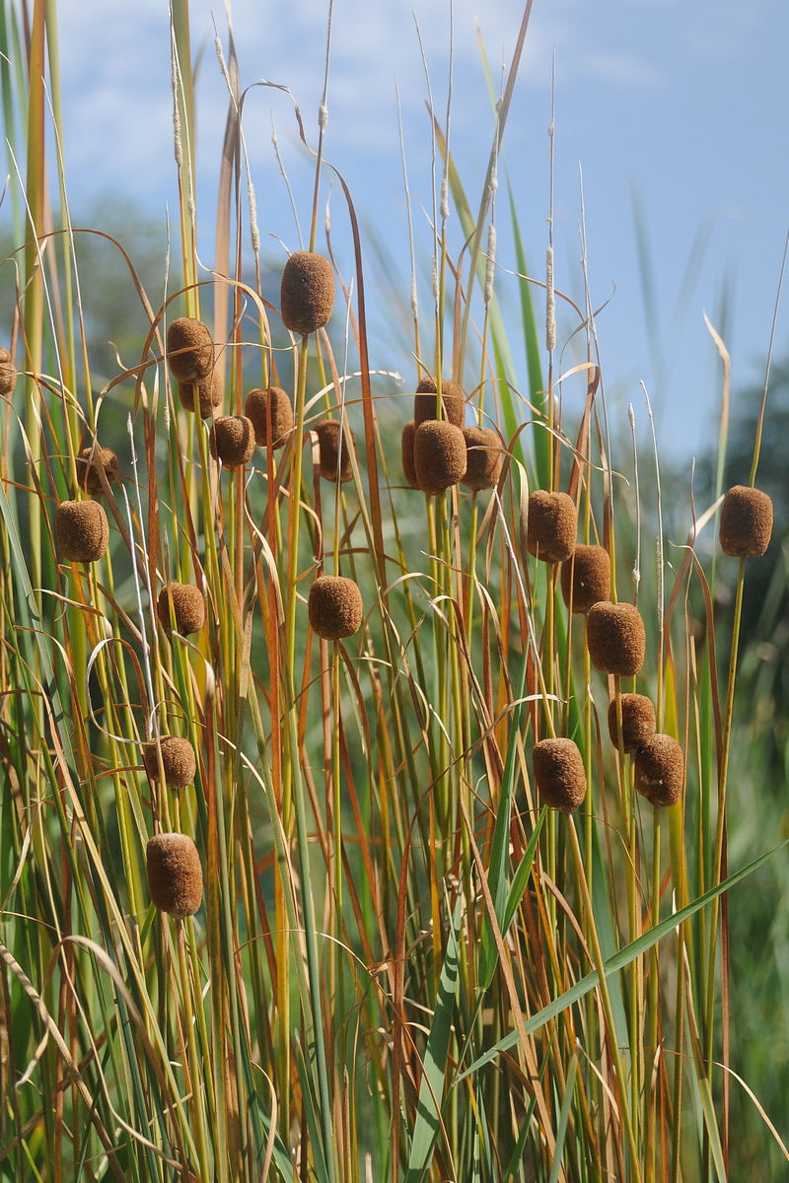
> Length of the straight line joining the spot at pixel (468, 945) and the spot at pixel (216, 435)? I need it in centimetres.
30 centimetres
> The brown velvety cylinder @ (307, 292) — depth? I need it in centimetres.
62 centimetres
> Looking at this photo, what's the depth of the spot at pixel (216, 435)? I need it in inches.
26 inches
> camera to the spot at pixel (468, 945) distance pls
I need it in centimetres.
72 centimetres
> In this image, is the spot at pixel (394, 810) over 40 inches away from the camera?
no
